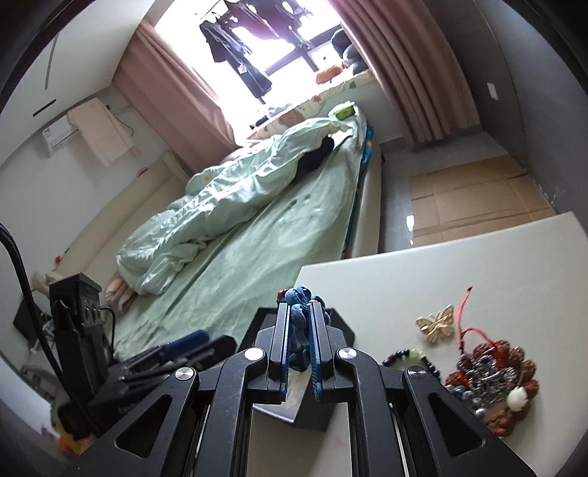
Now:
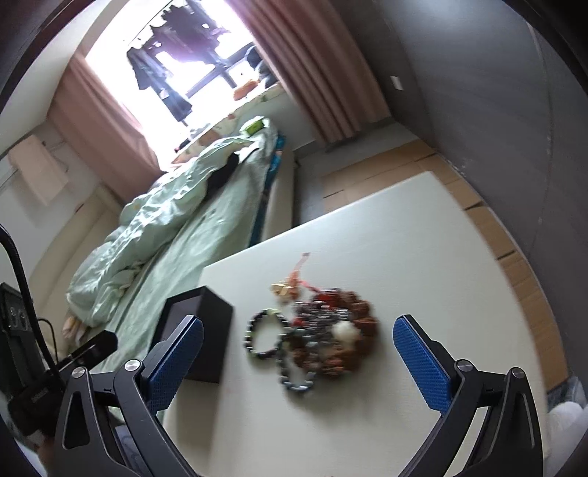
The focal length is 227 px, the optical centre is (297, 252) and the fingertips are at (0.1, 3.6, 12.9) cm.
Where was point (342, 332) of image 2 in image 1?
[517, 400]
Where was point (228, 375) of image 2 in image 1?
[342, 424]
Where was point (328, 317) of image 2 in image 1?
[495, 377]
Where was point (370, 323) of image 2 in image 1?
[535, 388]
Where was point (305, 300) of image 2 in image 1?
[465, 349]
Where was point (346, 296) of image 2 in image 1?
[515, 354]
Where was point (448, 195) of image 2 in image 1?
out of view
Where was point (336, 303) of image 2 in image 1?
[505, 361]
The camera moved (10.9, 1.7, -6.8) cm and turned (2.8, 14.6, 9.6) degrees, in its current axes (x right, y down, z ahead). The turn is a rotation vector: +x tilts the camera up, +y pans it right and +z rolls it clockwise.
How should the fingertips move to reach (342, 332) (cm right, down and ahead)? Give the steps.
In image 1: (517, 400)
Lens distortion: too large to triangulate
Estimated depth ≈ 17.2 cm
Right of the camera ≈ 3.6 cm
Down from the camera ≈ 6.4 cm
Offset = (right, down, depth) − fingertips = (3.6, 6.4, 17.2) − (0.1, 3.6, 12.9) = (3.5, 2.8, 4.3) cm
Between the fingers? no
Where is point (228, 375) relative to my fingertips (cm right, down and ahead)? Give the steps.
In image 1: (342, 424)
Lens distortion: too large to triangulate
Estimated depth ≈ 23.3 cm
Right of the camera ≈ -8.2 cm
Down from the camera ≈ 14.7 cm
Offset = (right, down, depth) − fingertips = (-8.2, 14.7, 23.3) − (0.1, 3.6, 12.9) = (-8.3, 11.1, 10.4) cm
Between the fingers? no
